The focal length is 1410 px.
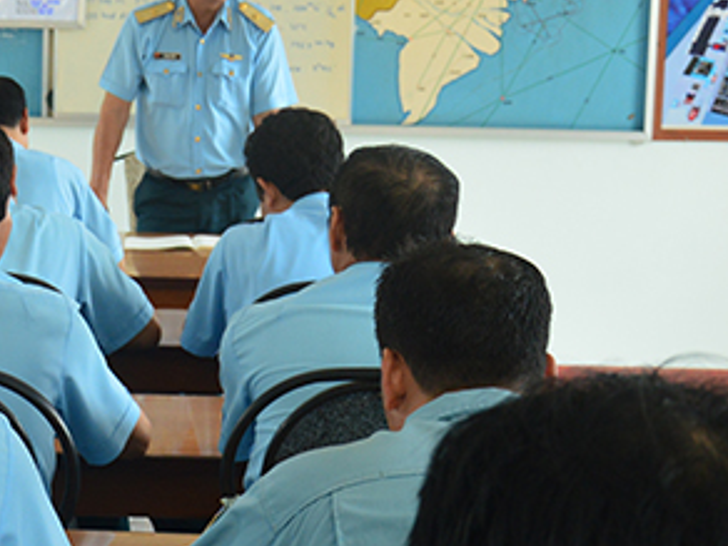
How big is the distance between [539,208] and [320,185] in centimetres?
231

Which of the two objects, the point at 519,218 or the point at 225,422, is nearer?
the point at 225,422

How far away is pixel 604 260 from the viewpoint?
5539mm

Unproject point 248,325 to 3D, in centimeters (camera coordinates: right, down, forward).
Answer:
(-19, 9, 237)

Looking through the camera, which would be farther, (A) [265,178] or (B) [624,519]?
(A) [265,178]

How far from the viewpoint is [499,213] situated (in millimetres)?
5504

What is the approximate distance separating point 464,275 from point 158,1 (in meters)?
3.79

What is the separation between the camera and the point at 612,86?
17.7 feet

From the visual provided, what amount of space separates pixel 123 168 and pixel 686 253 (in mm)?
2236

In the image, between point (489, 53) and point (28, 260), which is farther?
point (489, 53)

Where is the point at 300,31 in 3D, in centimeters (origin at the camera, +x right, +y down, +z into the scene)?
(-24, -92, 534)

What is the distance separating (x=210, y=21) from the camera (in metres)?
4.78

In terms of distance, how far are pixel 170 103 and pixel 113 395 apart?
2747mm

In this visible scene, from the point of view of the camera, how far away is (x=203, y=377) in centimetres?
329

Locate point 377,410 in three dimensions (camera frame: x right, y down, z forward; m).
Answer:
(0.02, 0.20, 2.01)

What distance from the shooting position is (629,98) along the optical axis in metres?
5.40

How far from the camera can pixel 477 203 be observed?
18.1ft

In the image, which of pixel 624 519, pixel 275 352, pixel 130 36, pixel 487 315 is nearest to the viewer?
pixel 624 519

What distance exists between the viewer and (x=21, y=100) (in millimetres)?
3935

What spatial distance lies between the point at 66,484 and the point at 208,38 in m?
2.97

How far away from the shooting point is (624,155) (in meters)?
5.46

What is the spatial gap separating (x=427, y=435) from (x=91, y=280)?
183cm

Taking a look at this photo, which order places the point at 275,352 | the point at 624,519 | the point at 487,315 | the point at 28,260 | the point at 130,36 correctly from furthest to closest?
the point at 130,36 > the point at 28,260 > the point at 275,352 > the point at 487,315 > the point at 624,519
